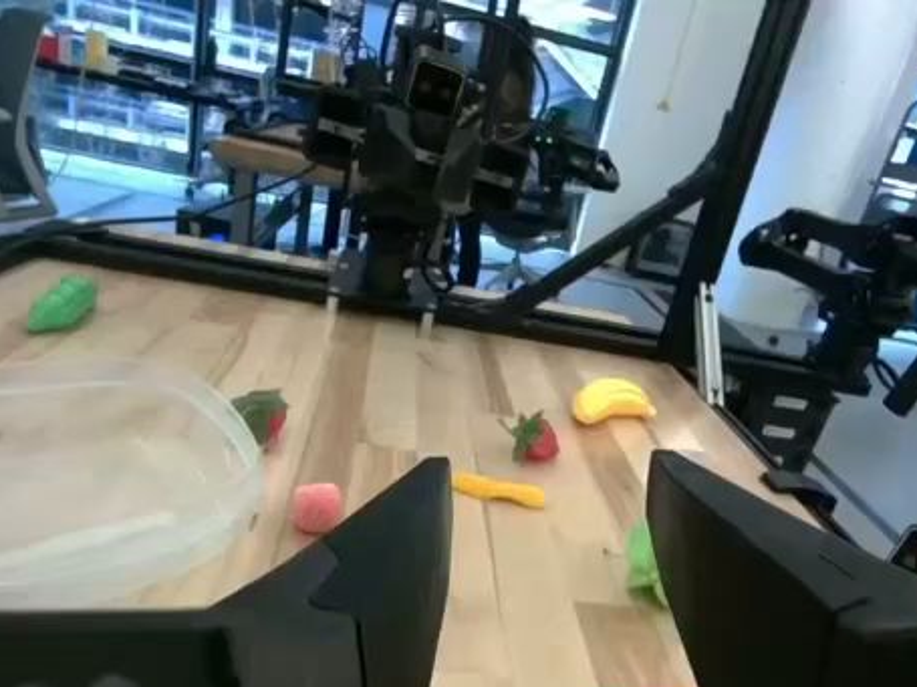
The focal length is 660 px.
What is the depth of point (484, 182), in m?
0.587
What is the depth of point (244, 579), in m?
0.329
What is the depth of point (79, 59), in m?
3.937
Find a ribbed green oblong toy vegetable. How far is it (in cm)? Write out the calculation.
Pixel: (61, 309)
Opposite edges: (35, 303), (95, 303)
Size in the image = 95 − 35 = 60 px
Actual size ≈ 4.9 cm
Distance = focal length × actual size / size in the image = 660 × 4.9 / 60 = 53.9 cm
